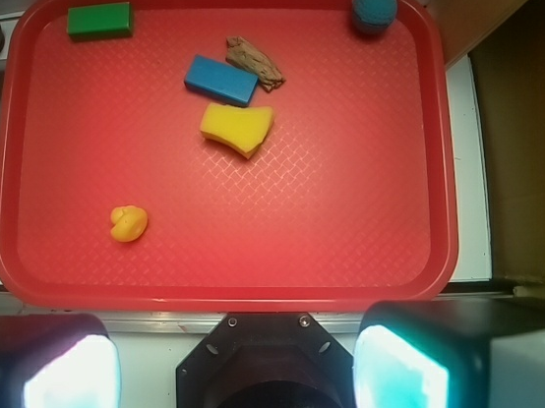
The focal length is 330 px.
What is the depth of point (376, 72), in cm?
30.0
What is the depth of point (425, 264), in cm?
28.0
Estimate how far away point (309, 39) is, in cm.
30.5
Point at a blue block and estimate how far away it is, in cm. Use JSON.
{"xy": [220, 81], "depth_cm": 28.7}
